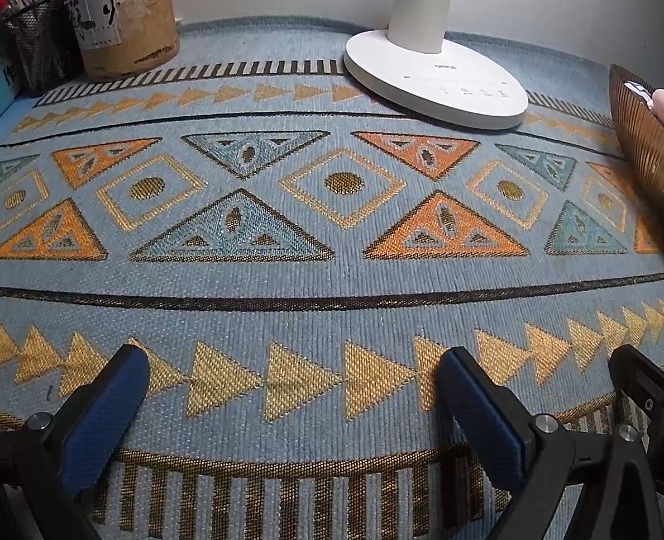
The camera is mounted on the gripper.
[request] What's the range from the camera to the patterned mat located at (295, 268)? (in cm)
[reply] 13.5 centimeters.
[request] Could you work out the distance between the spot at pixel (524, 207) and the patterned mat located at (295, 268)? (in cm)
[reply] 13.3 centimeters.
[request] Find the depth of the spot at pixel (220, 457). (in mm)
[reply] 93 millimeters.
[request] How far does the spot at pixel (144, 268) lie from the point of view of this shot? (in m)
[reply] 0.127 meters.
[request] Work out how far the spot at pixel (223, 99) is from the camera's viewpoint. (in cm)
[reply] 20.0 centimeters.
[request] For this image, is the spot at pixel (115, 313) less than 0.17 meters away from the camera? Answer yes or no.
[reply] Yes.
